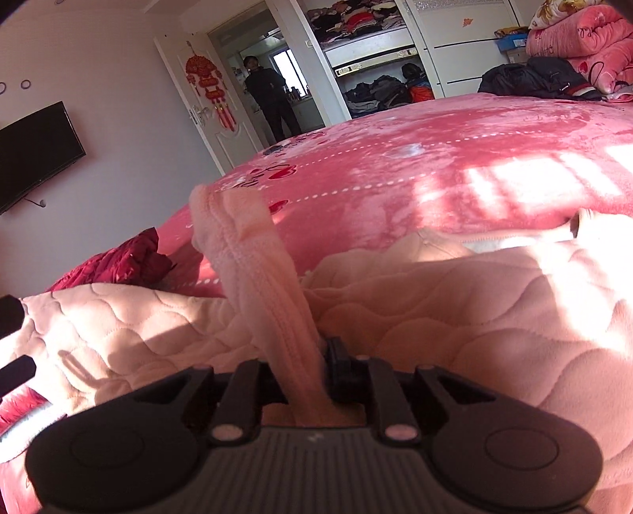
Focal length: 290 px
Question: Distance of pixel (244, 109) relative to pixel (184, 400) in m?
Answer: About 3.15 m apart.

Question: Is pixel (244, 109) at a shallower depth than pixel (463, 84)?
Answer: No.

Question: Depth estimate for pixel (184, 400), please. Use m.
Answer: I'd say 0.06 m.

Question: Can you tell me whether pixel (395, 35) or pixel (320, 185) is closer to the camera?
Answer: Closer: pixel (320, 185)

Question: What is the distance between the camera and pixel (463, 158) in m?
Answer: Maybe 0.37 m.

Question: What's the as-the-crow-flies distance from pixel (463, 158) to pixel (329, 59) in m?
Answer: Just about 2.11 m.

Question: For the log: distance between pixel (320, 185) and pixel (395, 35) in m?
Answer: They're about 2.06 m apart.

Question: How far from the camera would you say pixel (329, 59) is in m?
Answer: Its depth is about 1.83 m.

